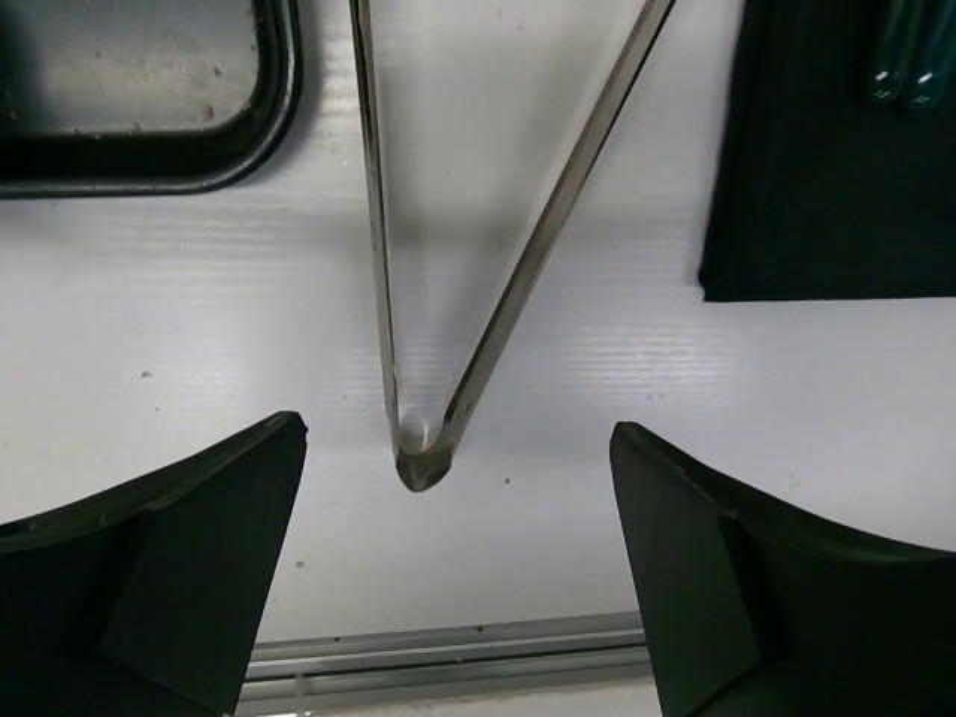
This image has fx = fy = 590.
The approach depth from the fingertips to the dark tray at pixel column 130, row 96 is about 9.2 centimeters.
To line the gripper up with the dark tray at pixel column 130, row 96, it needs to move 10.0 centimeters to the left.
